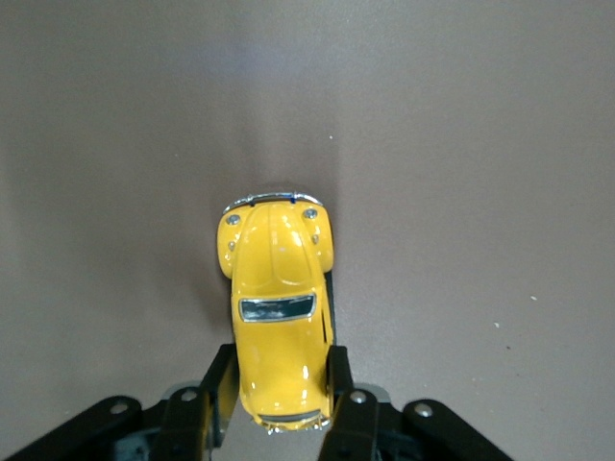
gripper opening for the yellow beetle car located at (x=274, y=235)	0.04 metres.
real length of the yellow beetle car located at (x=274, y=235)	0.09 metres.
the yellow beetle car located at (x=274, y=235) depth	0.13 metres.
